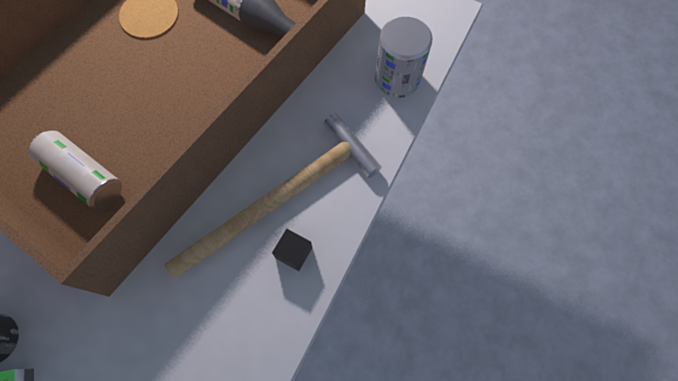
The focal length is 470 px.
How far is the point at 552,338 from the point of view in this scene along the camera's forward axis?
1.395 meters

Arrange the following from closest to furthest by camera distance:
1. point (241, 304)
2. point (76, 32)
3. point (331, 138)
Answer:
point (241, 304) < point (331, 138) < point (76, 32)

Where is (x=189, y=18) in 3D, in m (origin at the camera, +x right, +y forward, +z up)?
(-0.254, 0.796, 0.293)

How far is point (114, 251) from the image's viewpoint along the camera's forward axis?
1.920 feet

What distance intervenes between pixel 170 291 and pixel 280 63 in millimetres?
352

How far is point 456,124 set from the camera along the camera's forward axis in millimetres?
1633

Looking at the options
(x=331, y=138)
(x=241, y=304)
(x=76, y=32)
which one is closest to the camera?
(x=241, y=304)

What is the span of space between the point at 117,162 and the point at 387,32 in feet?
1.455

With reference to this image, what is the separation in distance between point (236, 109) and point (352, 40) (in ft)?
0.870

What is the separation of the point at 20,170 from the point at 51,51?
21.3cm

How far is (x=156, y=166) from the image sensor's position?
70.5 centimetres

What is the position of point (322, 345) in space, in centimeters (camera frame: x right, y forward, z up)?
(-4.8, 138.8, -45.9)

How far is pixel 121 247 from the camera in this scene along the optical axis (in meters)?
0.593

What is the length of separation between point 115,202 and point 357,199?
355mm

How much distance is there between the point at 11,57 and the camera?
0.748 m

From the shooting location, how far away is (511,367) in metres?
1.368

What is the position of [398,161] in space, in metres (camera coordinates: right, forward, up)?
(0.090, 0.712, 0.044)

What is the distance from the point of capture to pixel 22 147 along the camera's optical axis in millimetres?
715

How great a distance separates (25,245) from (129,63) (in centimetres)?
35.1

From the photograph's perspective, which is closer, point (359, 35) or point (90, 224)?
point (90, 224)

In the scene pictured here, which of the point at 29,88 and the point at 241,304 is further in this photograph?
the point at 29,88

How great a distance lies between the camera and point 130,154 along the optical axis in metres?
0.711
